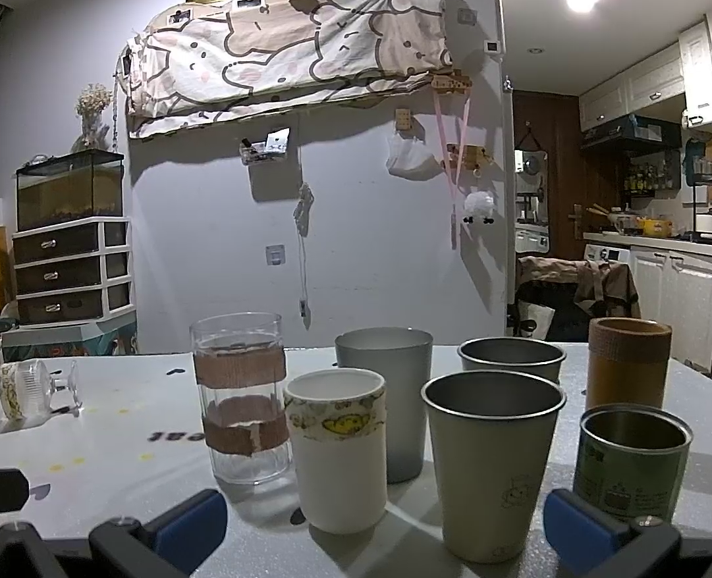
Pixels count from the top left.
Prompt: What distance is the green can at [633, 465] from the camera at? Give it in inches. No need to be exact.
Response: 8 in

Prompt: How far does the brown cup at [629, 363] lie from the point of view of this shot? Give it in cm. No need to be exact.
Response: 31 cm

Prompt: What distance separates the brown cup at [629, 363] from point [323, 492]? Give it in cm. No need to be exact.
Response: 23 cm

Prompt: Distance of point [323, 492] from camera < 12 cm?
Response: nope

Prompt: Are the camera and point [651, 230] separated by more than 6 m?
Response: nope

